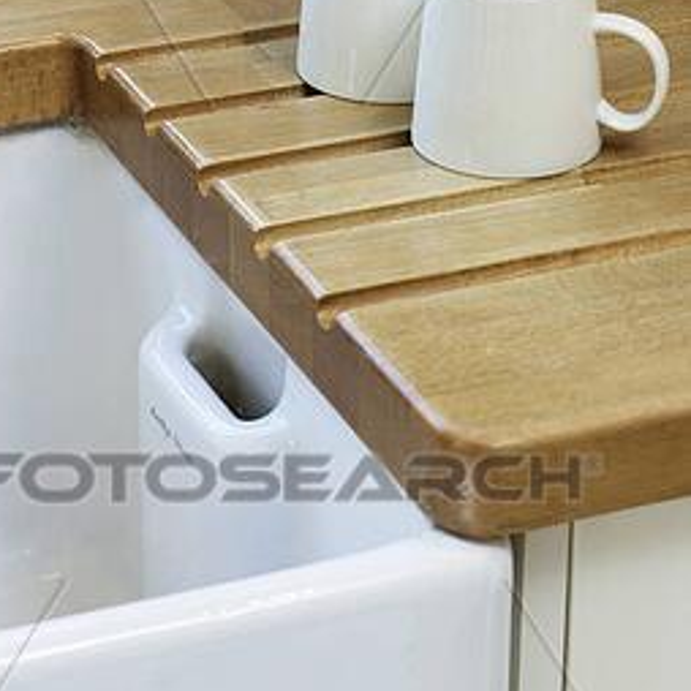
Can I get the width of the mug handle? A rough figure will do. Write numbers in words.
three centimetres
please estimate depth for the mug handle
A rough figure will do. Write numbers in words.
one hundred fifty-nine centimetres
